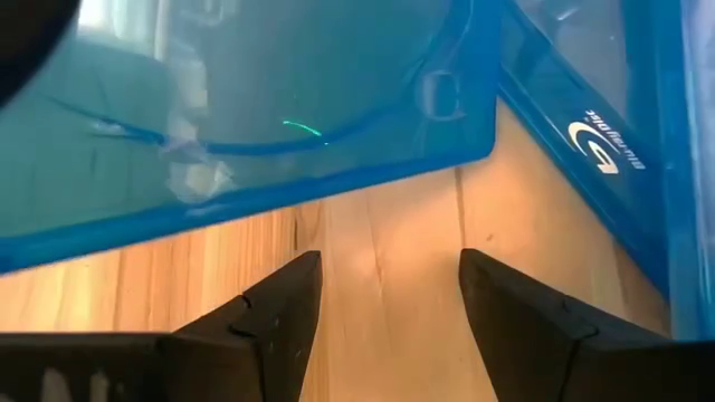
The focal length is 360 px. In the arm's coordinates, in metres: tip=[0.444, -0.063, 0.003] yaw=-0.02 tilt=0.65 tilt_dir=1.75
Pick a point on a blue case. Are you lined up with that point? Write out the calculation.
Blue case: pixel (207, 112)
Spot straight below the gripper: (395, 270)
Offset right in the image ≈ -0.073 m
Offset up in the image ≈ 0.064 m
Image right, in the arm's axes = (cos(yaw), sin(yaw)) = (cos(-0.02), sin(-0.02)) = (1.000, -0.020)
Image up, in the arm's axes = (-sin(yaw), cos(yaw)) = (0.020, 1.000)
Move = offset right * image right + offset up * image up = -0.073 * (1.000, -0.020) + 0.064 * (0.020, 1.000) = (-0.072, 0.065) m
New position = tip + move = (0.444, -0.063) + (-0.072, 0.065) = (0.372, 0.002) m
Distance to move = sqrt((-0.072)^2 + 0.065^2) = 0.097 m
Lined up (within 0.02 m)? 0.097 >= 0.02, so no
